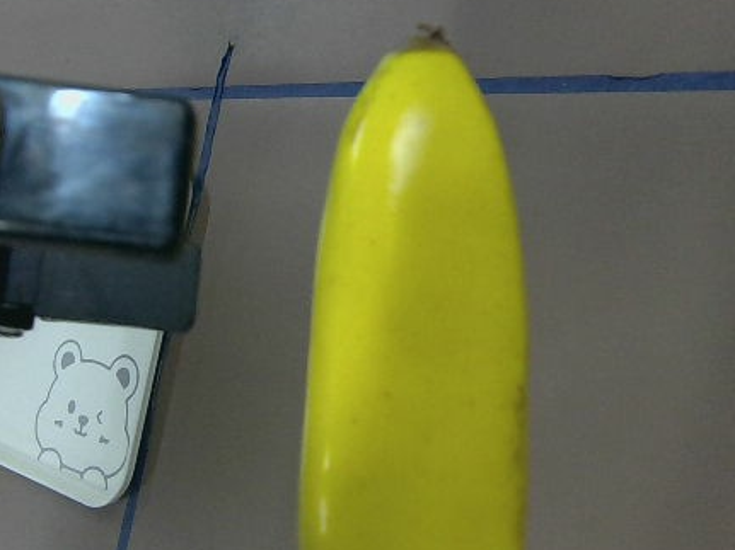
the spot at (729, 484)/the spot at (514, 74) farther from lens:
the spot at (514, 74)
the spot at (335, 481)/the spot at (625, 355) farther from lens:
the spot at (625, 355)
the spot at (384, 273)/the spot at (538, 399) farther from lens:
the spot at (538, 399)
range to the spot at (614, 441):
40 cm
3D dist the spot at (538, 399) to the spot at (614, 441):
4 cm
